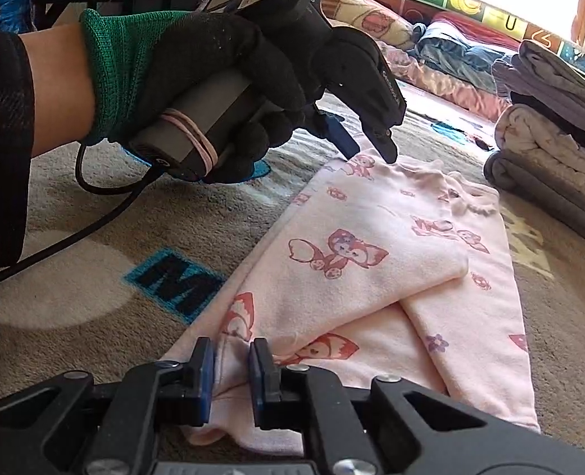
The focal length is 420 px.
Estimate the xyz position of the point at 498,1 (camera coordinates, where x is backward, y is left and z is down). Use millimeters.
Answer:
(-1387, -891, -964)

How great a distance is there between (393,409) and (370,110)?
0.229 meters

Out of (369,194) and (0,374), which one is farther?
(369,194)

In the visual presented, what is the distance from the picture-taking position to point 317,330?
0.564 feet

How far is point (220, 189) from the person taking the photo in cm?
27.1

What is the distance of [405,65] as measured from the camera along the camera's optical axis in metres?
1.191

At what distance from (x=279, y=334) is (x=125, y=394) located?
0.092 meters

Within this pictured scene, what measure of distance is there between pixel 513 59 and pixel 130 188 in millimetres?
477

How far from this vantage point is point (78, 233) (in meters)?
0.194

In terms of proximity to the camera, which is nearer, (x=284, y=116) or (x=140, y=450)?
(x=140, y=450)

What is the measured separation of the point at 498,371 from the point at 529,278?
14.8 centimetres

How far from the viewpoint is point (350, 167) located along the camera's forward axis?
344 millimetres

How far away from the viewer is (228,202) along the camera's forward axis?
258 millimetres

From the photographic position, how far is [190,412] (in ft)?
0.292

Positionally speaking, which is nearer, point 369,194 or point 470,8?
point 369,194

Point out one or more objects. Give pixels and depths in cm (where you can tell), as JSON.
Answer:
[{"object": "garment", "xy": [377, 254], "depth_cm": 22.5}, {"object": "black cable", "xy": [50, 250]}]

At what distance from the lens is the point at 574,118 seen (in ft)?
1.338

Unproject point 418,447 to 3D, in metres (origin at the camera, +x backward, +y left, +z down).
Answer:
(-0.063, -0.023, 0.035)
